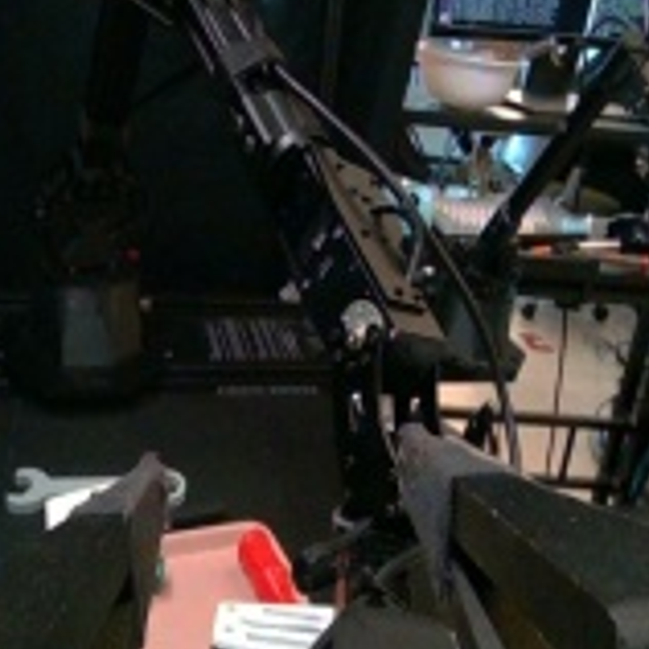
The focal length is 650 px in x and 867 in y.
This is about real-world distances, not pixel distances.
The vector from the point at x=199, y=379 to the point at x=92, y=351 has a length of 124 millimetres.
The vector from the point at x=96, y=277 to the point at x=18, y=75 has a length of 265 millimetres.
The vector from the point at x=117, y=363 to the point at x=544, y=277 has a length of 717 millimetres.
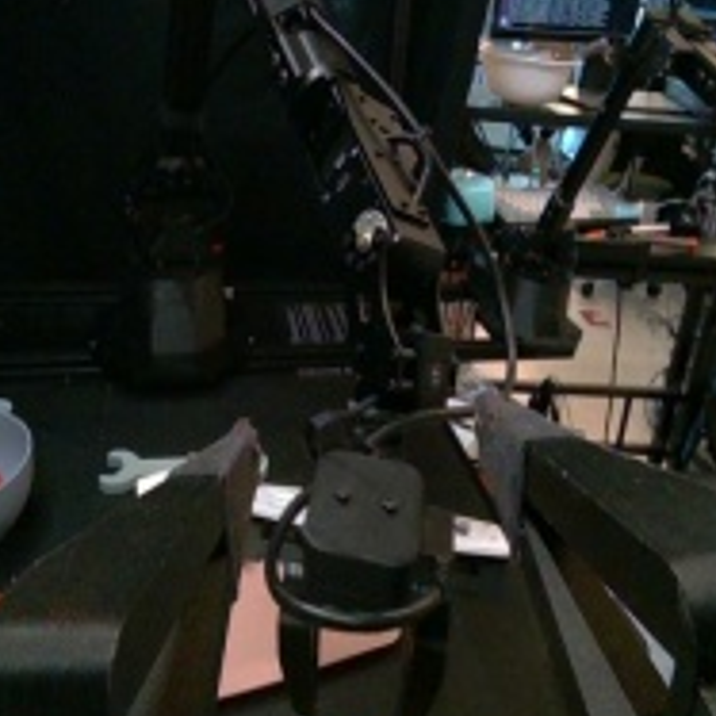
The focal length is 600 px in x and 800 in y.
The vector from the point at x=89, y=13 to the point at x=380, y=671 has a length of 700 millimetres.
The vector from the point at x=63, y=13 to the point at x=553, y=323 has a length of 714 millimetres.
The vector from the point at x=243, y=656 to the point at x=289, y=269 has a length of 547 millimetres.
